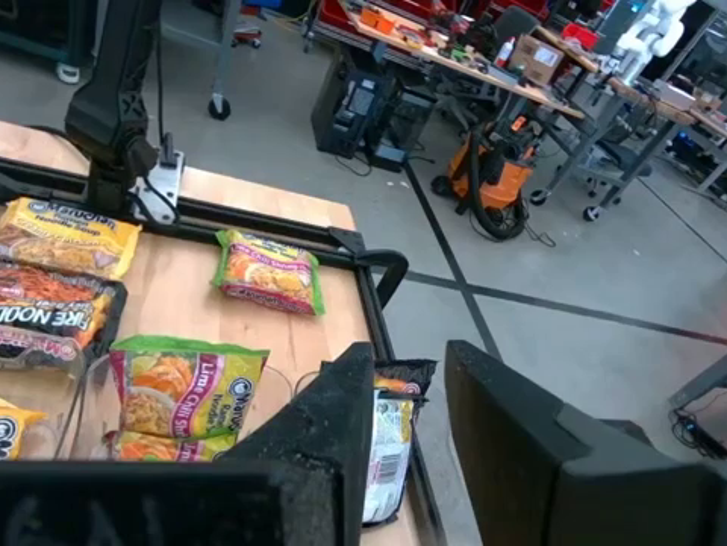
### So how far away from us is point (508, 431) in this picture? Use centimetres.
Roughly 7.1 cm from the viewpoint.

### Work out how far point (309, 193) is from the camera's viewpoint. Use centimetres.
The depth is 254.8 cm.

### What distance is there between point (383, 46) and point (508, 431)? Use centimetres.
The distance is about 313.9 cm.

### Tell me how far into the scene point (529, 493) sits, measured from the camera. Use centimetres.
It's about 6.5 cm away.

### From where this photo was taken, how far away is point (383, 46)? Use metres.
2.897 m or so.

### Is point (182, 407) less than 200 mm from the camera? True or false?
False

